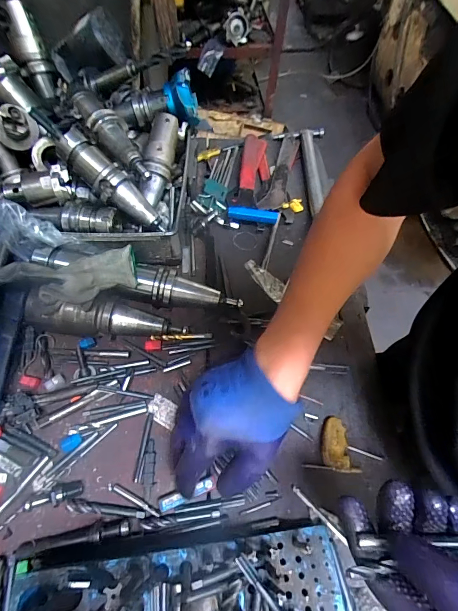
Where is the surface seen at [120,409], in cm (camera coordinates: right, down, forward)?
(-13.8, 13.2, 43.6)

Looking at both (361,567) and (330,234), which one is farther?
(330,234)

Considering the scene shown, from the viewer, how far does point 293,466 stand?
16.42 inches

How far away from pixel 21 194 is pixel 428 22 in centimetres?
191.9

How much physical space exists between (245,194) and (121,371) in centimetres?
37.6

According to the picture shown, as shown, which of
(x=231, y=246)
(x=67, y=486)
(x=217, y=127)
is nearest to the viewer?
(x=67, y=486)

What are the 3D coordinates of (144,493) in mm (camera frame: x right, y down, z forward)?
(-96, 213, 390)

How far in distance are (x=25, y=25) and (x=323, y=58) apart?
2.163m

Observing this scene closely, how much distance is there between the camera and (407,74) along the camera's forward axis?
1780 mm

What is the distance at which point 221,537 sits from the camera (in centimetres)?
37.2

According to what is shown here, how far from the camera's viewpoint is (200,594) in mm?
304

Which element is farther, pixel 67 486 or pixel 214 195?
pixel 214 195

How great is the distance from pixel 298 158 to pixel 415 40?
1534mm

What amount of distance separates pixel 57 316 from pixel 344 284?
1.166 feet

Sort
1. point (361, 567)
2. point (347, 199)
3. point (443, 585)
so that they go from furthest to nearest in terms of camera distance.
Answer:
point (347, 199)
point (361, 567)
point (443, 585)

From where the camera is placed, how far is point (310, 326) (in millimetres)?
335

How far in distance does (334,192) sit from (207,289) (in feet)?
0.706

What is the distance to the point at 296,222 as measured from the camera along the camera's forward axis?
0.613 m

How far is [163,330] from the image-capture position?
47.0cm

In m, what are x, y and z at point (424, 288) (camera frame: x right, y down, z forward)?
(0.835, -0.076, 1.487)

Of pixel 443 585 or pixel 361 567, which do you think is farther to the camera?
pixel 361 567

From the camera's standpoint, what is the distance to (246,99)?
1546mm

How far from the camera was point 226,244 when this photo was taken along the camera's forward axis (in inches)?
23.12
